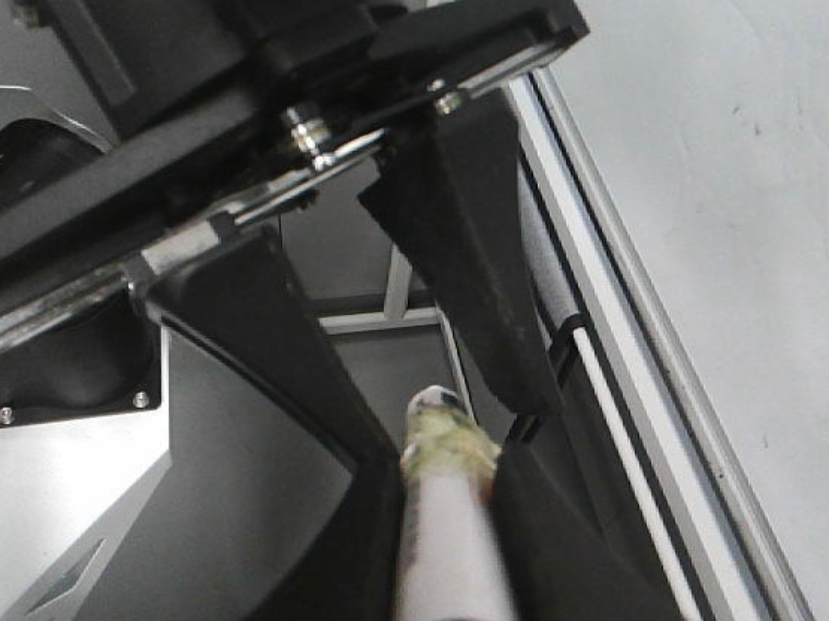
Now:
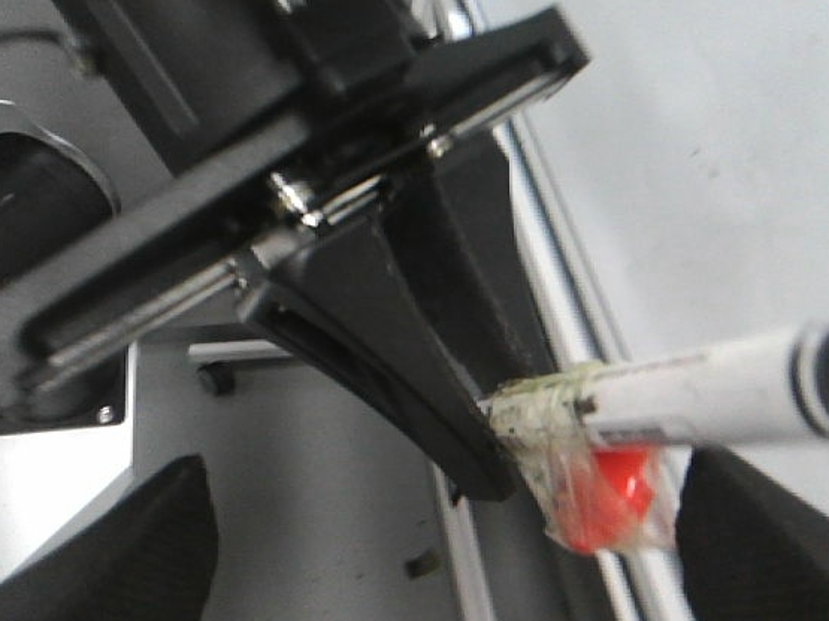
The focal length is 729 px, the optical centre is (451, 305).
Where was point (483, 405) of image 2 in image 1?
moved
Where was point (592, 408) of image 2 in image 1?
moved
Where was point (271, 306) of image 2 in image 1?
moved
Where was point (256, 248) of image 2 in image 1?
moved
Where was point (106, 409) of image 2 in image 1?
[141, 395]
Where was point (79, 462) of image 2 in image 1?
[116, 448]
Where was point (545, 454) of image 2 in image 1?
moved
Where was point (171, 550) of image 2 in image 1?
on the gripper
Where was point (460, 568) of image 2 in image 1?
hidden
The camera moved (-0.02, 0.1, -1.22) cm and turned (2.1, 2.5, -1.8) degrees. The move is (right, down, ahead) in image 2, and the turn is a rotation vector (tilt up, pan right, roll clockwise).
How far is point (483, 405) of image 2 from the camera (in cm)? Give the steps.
In image 1: it moved, so can't triangulate
Depth by eye ≈ 17.7 cm
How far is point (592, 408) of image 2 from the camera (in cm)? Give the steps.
In image 1: it moved, so can't triangulate
Depth by eye ≈ 13.0 cm
